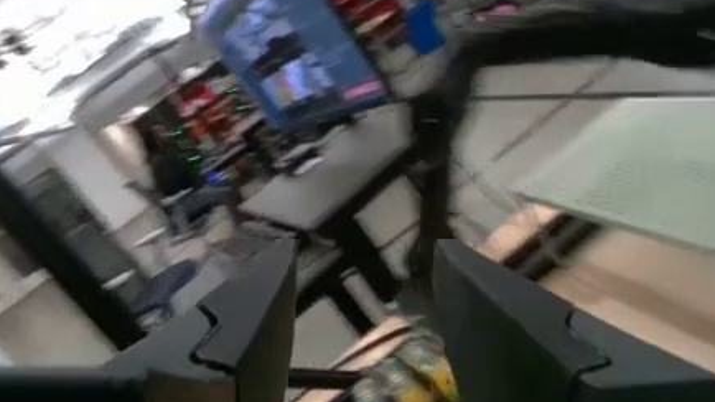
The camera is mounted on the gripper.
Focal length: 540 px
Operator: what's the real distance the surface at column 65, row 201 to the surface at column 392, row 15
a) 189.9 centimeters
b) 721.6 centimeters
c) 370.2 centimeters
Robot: c)
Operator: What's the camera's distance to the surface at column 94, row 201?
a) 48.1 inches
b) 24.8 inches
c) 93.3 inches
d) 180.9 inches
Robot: d)
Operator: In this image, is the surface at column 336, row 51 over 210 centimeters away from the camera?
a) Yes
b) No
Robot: b)
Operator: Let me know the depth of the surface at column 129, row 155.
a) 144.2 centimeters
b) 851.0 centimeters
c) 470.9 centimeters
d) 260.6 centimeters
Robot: c)
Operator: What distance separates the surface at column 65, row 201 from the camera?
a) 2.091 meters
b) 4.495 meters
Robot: b)
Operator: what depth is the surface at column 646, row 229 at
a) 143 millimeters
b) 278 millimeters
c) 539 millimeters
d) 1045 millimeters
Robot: c)
